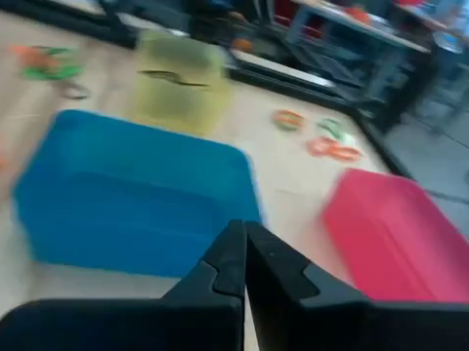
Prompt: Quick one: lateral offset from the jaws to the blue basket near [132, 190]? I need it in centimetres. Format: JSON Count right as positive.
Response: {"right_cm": -9.5}

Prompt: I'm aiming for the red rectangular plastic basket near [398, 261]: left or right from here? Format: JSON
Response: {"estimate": "right"}

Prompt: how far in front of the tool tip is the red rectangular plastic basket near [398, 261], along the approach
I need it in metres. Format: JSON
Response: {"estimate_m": 0.146}

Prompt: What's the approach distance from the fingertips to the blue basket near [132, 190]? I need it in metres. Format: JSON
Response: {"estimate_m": 0.209}

